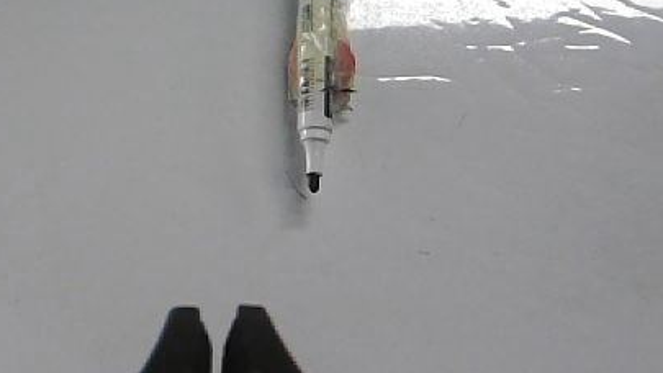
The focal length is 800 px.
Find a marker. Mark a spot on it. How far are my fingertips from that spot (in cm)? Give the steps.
Where the fingertips would meet: at (216, 365), depth ≈ 11.6 cm
Marker: at (316, 46), depth ≈ 34.3 cm
Forward = object depth - fingertip depth = 34.3 - 11.6 = 22.7 cm
Right of the fingertips ≈ 4.2 cm
Down from the fingertips ≈ -7.1 cm
Distance = √(forward² + right² + down²) = √(22.7² + 4.2² + (-7.1)²) = 24.2 cm
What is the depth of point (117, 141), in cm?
35.8
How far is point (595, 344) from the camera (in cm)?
31.6
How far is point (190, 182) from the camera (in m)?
0.348
